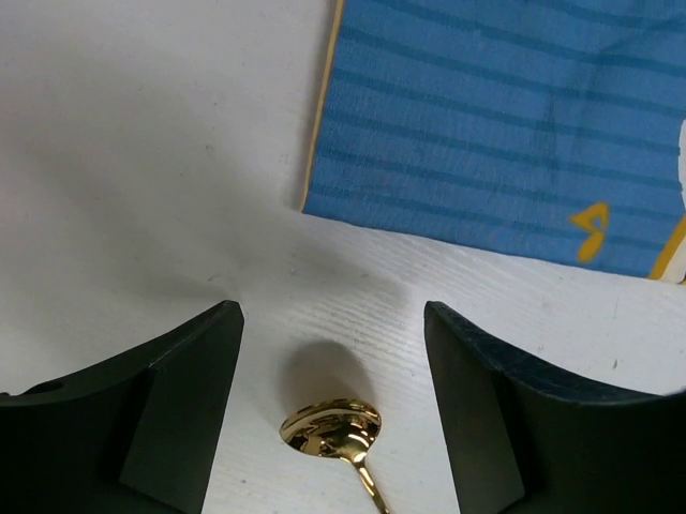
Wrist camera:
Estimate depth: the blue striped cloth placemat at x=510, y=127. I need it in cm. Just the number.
14.0
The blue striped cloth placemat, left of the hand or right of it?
right
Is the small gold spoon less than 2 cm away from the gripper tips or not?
no
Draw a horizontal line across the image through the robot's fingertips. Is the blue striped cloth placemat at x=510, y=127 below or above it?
above
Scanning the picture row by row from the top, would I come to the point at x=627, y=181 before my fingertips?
yes
